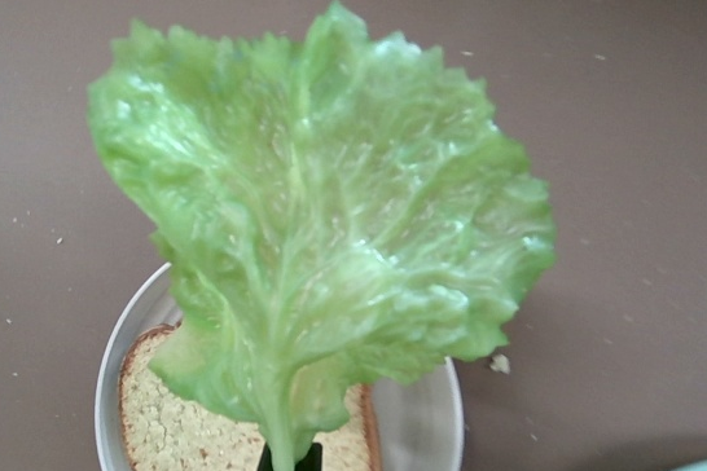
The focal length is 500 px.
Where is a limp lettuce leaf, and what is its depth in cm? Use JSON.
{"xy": [355, 232], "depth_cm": 12.0}
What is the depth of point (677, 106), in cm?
25.2
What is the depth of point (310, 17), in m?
0.30
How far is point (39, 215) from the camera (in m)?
0.33
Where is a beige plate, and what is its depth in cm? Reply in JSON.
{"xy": [421, 413], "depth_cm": 25.1}
